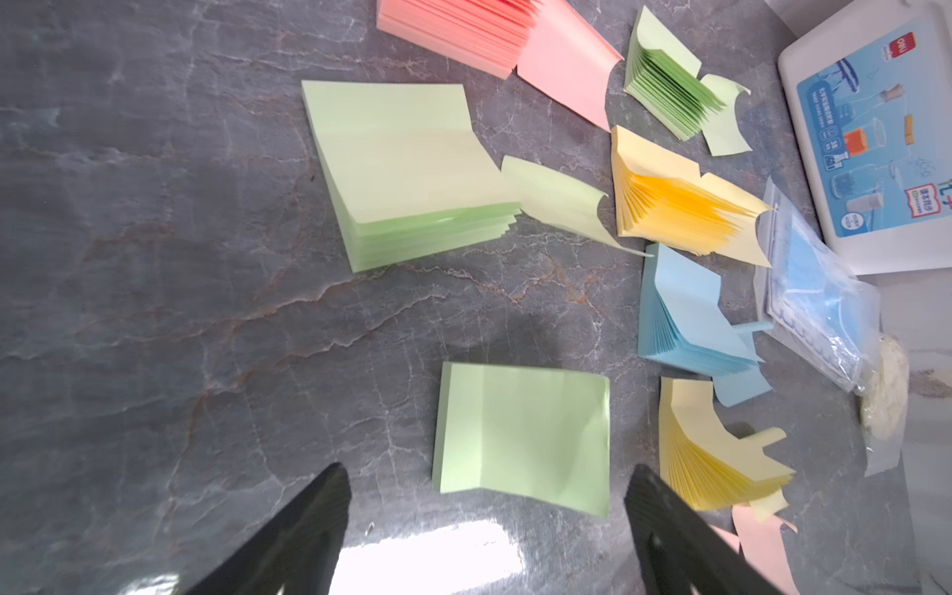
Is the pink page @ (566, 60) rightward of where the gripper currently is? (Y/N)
Y
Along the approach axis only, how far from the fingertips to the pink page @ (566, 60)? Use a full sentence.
Depth-wise, along the approach, the pink page @ (566, 60) lies in front of the fingers by 20.5 centimetres.
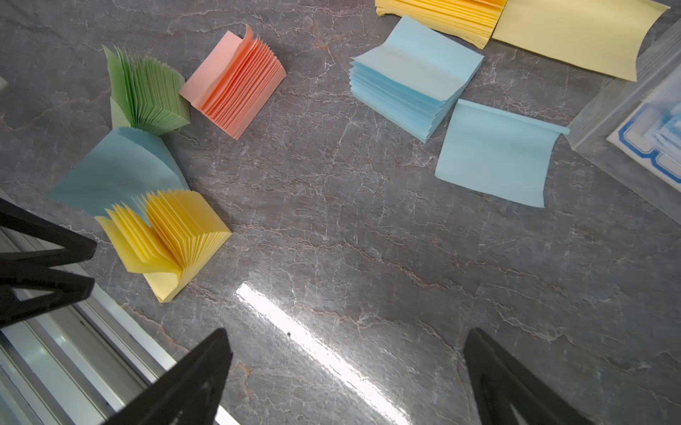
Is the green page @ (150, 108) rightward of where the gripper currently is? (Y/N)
N
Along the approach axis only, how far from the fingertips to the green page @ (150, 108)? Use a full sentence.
Depth-wise, along the approach, the green page @ (150, 108) lies in front of the fingers by 16.8 centimetres.
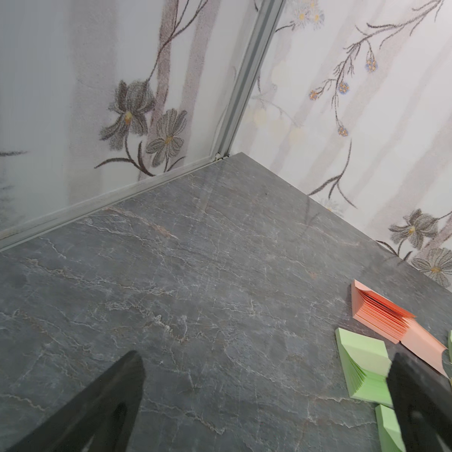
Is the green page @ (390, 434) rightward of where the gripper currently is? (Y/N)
Y
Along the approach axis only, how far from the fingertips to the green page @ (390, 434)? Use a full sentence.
Depth-wise, along the approach, the green page @ (390, 434) lies in front of the fingers by 7.3 centimetres.
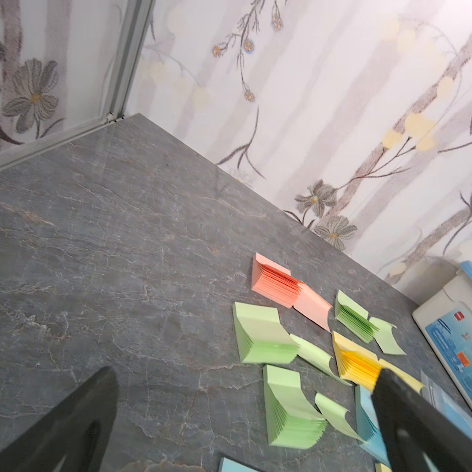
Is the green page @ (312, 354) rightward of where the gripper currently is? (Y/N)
Y
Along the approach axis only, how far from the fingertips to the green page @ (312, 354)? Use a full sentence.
Depth-wise, along the approach, the green page @ (312, 354) lies in front of the fingers by 21.2 centimetres.
